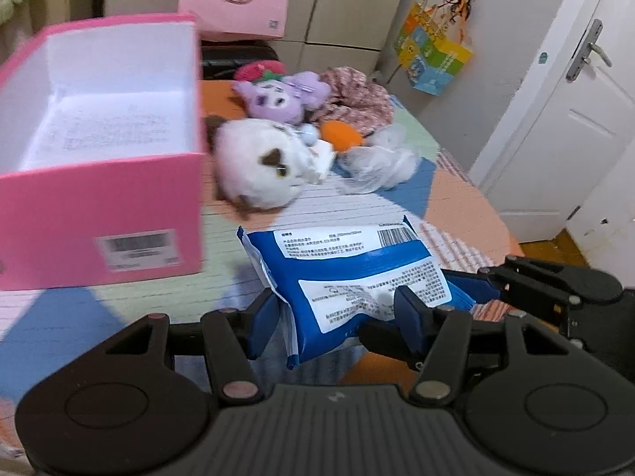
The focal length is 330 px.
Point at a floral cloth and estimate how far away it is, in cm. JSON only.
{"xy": [357, 97], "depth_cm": 37.4}
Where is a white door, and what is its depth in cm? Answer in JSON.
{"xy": [563, 91], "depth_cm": 73.0}
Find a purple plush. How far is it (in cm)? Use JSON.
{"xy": [278, 93], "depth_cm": 34.8}
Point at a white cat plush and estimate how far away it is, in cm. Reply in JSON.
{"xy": [261, 167], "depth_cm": 23.5}
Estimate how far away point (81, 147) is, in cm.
25.8
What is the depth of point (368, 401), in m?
0.055
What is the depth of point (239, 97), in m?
0.397
